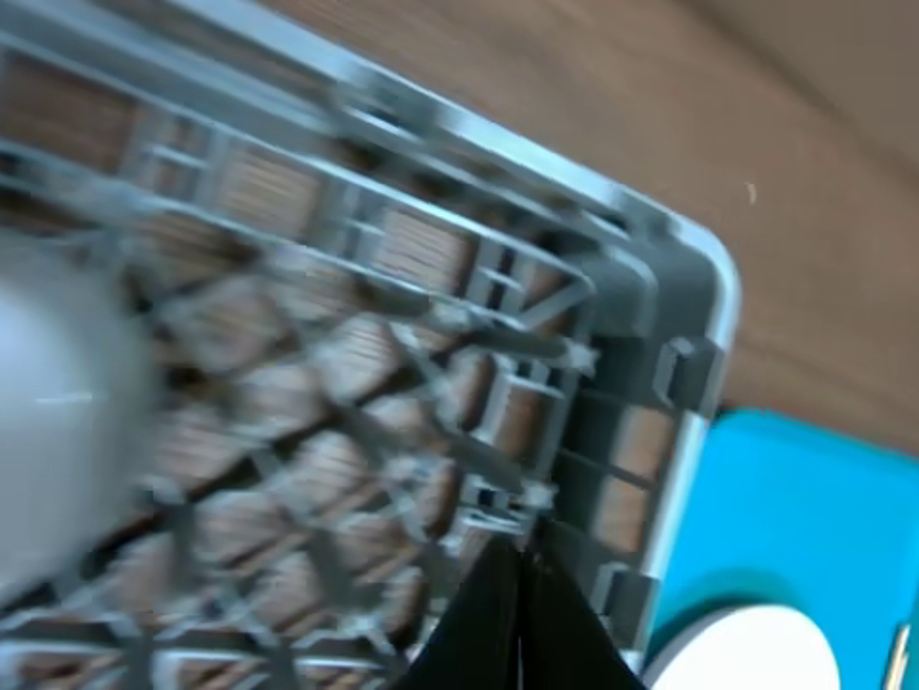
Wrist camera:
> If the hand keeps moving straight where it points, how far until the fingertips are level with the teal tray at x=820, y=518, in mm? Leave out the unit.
268
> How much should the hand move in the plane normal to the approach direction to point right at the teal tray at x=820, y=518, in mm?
210 right; 228 down
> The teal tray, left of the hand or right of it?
right
